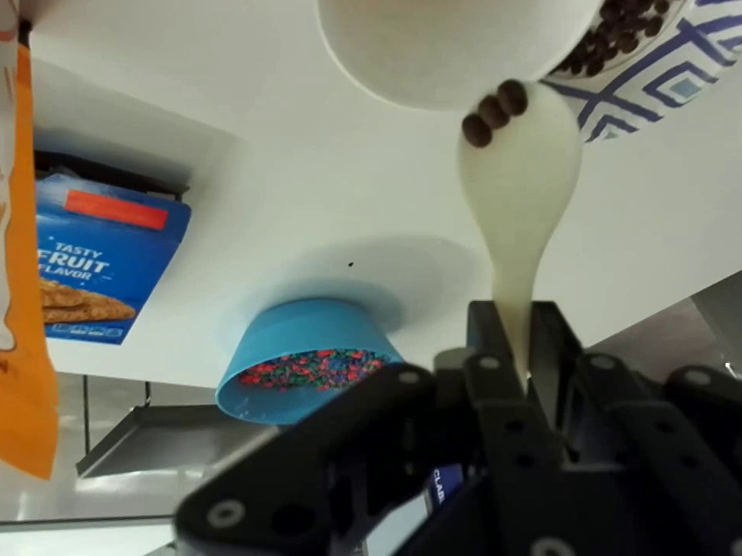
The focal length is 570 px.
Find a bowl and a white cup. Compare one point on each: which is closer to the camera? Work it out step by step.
Bowl: at (305, 327), depth ≈ 47.1 cm
White cup: at (429, 52), depth ≈ 20.5 cm
Depths: 20.5 < 47.1
Answer: white cup
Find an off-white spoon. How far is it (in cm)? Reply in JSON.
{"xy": [518, 174], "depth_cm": 17.2}
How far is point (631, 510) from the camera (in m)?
0.087
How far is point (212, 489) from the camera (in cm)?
8.8
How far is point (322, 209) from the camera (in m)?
0.411
